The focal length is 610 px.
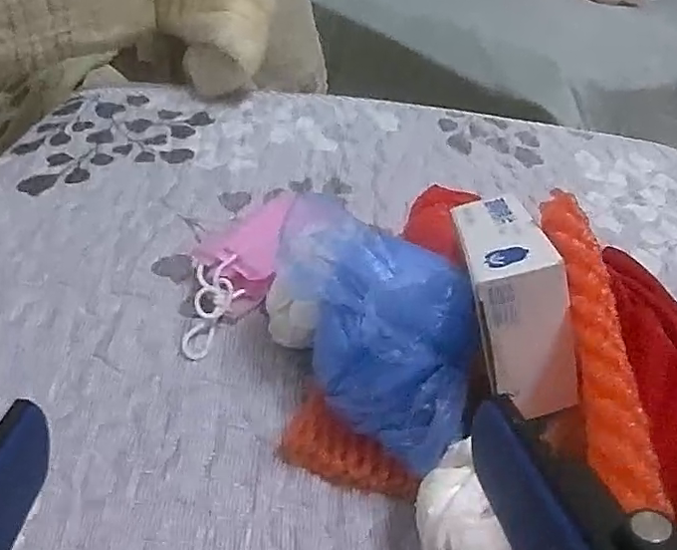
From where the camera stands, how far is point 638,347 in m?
0.208

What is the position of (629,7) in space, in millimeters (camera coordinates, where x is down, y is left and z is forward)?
(-581, -676, 1170)

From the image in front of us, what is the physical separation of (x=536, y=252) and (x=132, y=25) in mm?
468

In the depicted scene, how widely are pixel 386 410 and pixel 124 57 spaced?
0.473 metres

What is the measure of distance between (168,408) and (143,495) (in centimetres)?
4.5

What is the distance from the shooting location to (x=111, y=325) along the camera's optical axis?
290 mm

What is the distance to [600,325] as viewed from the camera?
0.593ft

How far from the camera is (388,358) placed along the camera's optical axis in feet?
0.692

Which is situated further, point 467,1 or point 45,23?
point 467,1

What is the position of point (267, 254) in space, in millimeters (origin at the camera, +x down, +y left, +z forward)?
(-10, 36, 312)

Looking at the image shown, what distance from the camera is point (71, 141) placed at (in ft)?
1.402

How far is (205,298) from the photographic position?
1.000 feet

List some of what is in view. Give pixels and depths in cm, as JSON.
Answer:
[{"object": "pink face mask", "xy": [244, 261], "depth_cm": 30.3}, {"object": "bed", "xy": [510, 37], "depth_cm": 81.7}, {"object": "blue plastic bag", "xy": [380, 336], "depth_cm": 21.0}, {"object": "small white box", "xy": [520, 306], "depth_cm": 19.3}, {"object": "crumpled white tissue", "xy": [460, 535], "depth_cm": 18.3}]

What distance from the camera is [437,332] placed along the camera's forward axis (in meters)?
0.213

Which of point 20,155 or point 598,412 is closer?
point 598,412

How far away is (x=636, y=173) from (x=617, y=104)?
1.350 feet

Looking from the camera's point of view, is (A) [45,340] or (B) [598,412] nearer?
(B) [598,412]

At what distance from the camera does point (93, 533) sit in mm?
204
